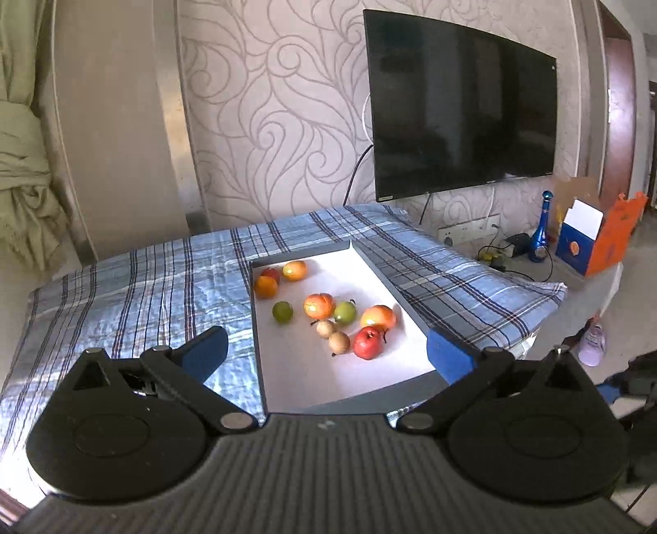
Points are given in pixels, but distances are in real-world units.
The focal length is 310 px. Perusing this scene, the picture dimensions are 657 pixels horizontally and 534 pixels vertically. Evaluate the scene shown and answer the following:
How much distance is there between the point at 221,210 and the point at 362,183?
1.340 ft

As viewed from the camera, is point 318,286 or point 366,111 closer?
point 318,286

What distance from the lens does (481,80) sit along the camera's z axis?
0.77m

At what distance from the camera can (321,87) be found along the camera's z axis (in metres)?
0.72

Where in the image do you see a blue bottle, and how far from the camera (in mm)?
(543,230), 1064 mm

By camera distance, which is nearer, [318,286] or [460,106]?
[318,286]

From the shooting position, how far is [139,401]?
0.06 meters

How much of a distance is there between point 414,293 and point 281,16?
0.73 metres

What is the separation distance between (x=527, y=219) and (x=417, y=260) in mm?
1087

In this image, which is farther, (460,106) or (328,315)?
(460,106)

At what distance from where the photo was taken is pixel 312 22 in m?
0.63

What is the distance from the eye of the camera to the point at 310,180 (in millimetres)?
830

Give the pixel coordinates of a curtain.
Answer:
(25,173)

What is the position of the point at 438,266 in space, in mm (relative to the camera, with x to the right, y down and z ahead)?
(184, 14, 491)

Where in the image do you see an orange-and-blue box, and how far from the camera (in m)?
(591,238), 0.922 m

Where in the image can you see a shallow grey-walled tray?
[411, 316]

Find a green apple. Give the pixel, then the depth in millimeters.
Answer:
[344, 312], 366 millimeters

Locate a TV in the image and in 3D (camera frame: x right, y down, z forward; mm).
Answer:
[460,103], at (399, -466, 780)

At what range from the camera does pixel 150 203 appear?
0.65 meters

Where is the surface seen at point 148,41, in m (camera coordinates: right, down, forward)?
(-0.413, -0.498, 0.483)

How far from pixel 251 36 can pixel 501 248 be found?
1.23 meters

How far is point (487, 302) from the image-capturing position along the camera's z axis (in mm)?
379

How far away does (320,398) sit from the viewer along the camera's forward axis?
27.6 cm
